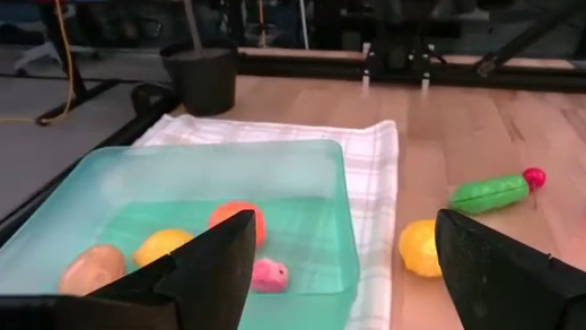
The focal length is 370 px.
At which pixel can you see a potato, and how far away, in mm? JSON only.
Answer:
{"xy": [92, 269], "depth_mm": 279}

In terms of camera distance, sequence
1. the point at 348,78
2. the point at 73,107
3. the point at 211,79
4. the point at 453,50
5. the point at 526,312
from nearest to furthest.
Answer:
the point at 526,312 < the point at 211,79 < the point at 348,78 < the point at 453,50 < the point at 73,107

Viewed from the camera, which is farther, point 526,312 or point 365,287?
point 365,287

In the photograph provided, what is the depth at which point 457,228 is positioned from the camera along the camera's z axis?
8.8 cm

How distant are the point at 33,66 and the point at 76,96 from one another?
114.5 centimetres

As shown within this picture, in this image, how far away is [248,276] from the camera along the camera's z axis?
100 mm

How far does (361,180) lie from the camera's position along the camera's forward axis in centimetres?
41.9

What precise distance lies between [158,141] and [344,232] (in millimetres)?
311

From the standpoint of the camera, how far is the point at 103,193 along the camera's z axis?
388 millimetres

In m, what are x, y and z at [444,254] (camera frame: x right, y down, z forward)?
(0.041, 0.025, 0.097)

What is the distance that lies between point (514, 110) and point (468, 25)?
37.3 centimetres

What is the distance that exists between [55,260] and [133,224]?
0.075 meters

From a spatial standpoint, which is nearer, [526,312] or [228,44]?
[526,312]

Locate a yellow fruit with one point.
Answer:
(162, 245)

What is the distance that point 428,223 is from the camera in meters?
0.302

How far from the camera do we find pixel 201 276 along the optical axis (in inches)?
2.77

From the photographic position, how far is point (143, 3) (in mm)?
1864

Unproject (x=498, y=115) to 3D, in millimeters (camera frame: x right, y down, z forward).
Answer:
(313, -75, 536)

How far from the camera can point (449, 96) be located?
604 millimetres
